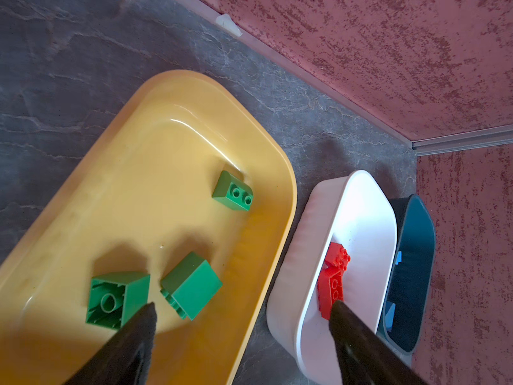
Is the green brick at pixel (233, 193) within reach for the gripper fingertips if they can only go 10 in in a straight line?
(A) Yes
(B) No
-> A
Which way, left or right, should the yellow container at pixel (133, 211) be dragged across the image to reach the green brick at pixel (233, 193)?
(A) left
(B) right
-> B
